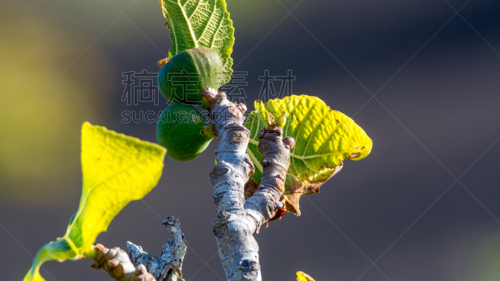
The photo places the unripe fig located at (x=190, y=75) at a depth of 23.5 cm.
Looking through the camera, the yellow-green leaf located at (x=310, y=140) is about 24.1 cm away.
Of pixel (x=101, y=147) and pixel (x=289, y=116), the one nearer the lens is pixel (x=101, y=147).
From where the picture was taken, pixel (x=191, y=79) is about 23.5 cm away.
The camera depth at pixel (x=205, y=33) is 25.5 cm.
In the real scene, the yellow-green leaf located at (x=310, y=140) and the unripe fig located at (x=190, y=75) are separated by 5.7 cm, point to point.
